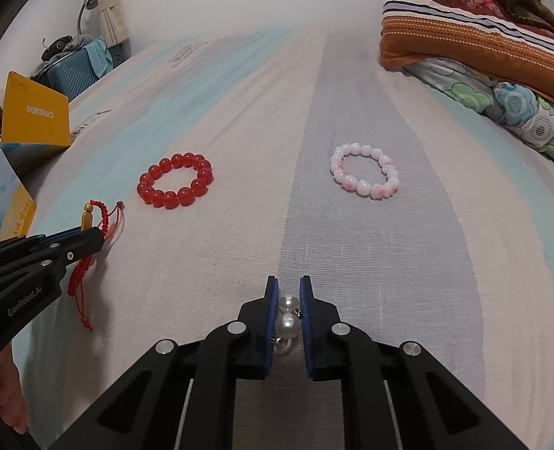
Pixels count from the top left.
### What is the true 3D distance from point column 133, row 237 to point column 358, row 139 (m)?
~0.242 m

### What's the distance to point column 235, row 314 from the camera position (m)?
~0.123 m

### Of point column 469, row 132 and point column 239, row 144, which lies nearer to the camera?
Point column 239, row 144

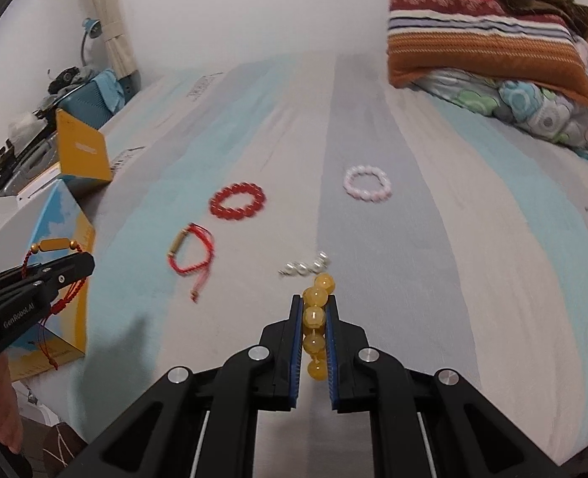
### What is the true 3D distance from point column 129, row 386 to point column 477, row 402 (m)?
~0.274 m

### What's the distance to point column 253, row 326 from the camera position (m)?
~0.219 m

### Of point column 316, row 125 and point column 129, row 386, which lies nearer to the camera?
Point column 129, row 386

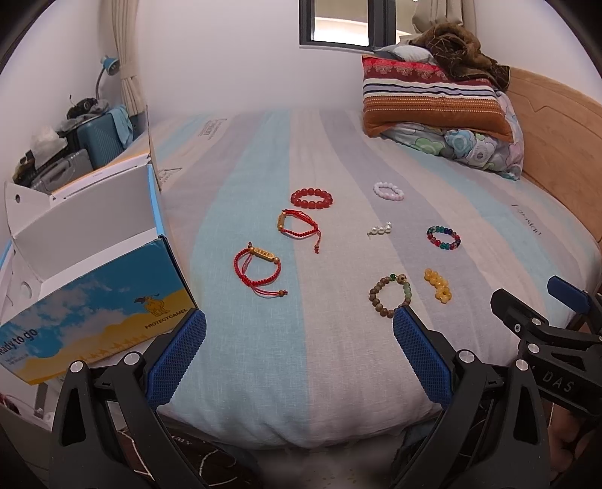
### What is the true 3D distance from point column 434, row 158 to point column 330, row 295 (m)?
~0.809 m

### What's the distance to point column 177, row 306 from the camera position (m)?
~0.210 m

### Of point column 259, row 400 and point column 434, row 158, which lies nearer to the camera?
Point column 259, row 400

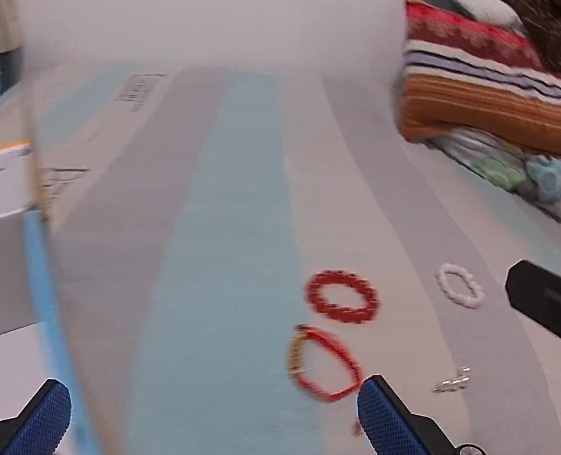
### What is the true 3D distance from point column 444, row 54 to point column 35, row 46 (m)?
~1.297 m

### What's the distance to point column 35, row 46 from the camera position (m)?
~0.954 m

### Of point column 295, row 74 and point column 444, row 54, which lies nearer to the camera?
Point column 444, row 54

